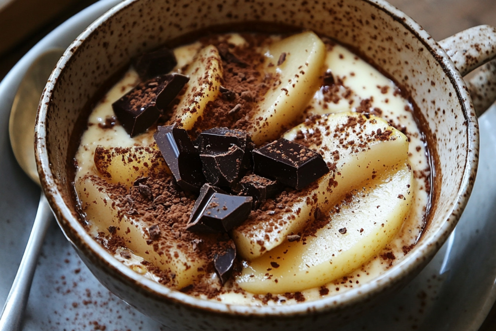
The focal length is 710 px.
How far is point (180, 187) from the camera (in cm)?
18.6
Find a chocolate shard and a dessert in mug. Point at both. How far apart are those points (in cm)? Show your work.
Chocolate shard: pixel (289, 163), depth ≈ 18.2 cm
Dessert in mug: pixel (255, 167), depth ≈ 18.9 cm
Difference across the image ≈ 0.9 cm
Depth difference = 18.9 - 18.2 = 0.7 cm
Straight-line distance = sqrt(difference across the image^2 + depth difference^2) = sqrt(0.9^2 + 0.7^2) = 1.1 cm
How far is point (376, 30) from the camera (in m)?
0.21
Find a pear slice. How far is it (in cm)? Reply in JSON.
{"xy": [337, 239], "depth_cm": 18.1}
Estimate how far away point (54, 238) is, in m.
0.21
